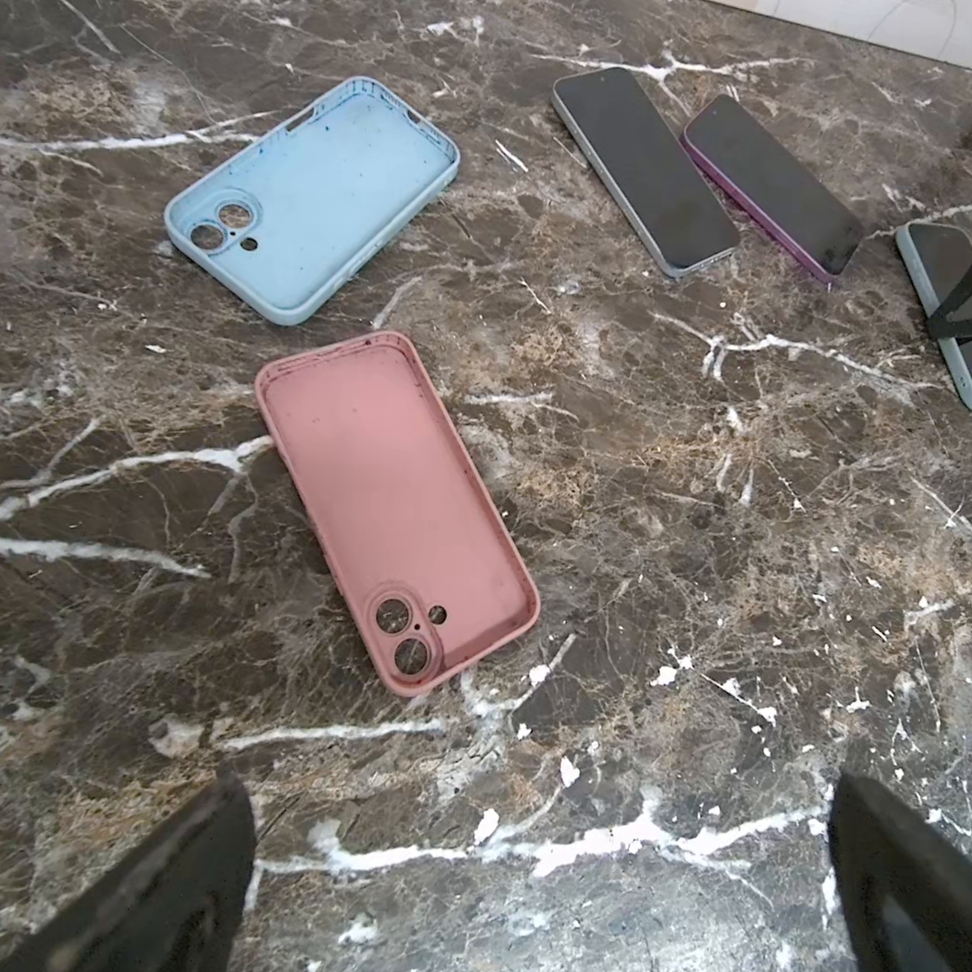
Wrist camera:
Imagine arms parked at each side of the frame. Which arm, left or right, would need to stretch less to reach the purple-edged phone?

Right

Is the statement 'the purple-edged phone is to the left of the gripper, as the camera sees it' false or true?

False

